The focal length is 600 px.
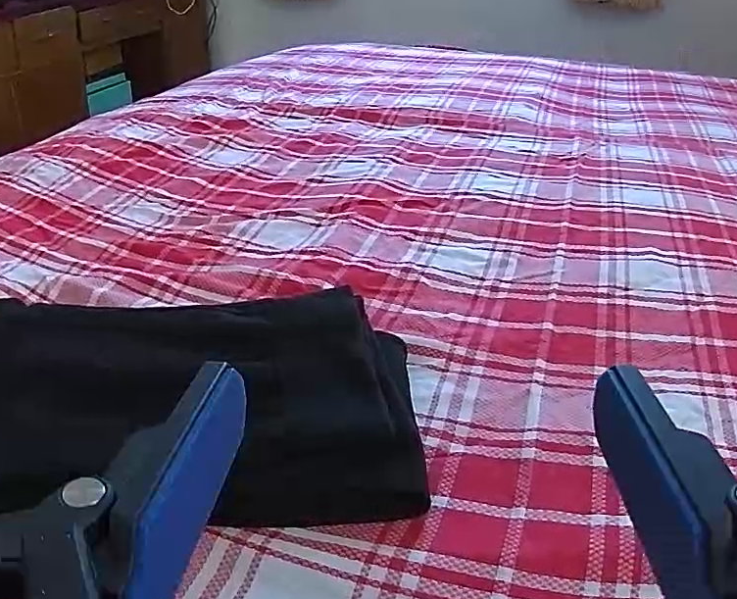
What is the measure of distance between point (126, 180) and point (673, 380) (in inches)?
22.87

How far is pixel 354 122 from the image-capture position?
827 millimetres

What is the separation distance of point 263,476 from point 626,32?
7.154 ft

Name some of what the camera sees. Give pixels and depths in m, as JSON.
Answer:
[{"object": "bed", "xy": [607, 222], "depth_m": 0.539}, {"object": "pants", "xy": [91, 392], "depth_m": 0.310}]

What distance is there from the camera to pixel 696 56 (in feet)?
6.047

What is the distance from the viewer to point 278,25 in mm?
2374

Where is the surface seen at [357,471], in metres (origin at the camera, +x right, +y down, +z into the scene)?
(-0.006, 0.082, 0.279)

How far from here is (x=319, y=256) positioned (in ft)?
1.637

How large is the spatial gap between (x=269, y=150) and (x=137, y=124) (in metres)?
0.222

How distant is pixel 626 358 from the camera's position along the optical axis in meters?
0.371

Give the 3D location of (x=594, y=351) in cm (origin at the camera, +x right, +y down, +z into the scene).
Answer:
(14.9, 3.8, 38.1)

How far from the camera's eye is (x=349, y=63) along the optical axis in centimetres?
122.3

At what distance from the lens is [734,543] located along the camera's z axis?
0.064 m

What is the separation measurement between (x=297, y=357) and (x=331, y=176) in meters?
0.363

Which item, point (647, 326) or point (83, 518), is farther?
point (647, 326)

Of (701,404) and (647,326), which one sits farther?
(647,326)

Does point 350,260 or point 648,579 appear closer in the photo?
point 648,579

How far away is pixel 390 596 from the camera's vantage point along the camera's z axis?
0.240 meters
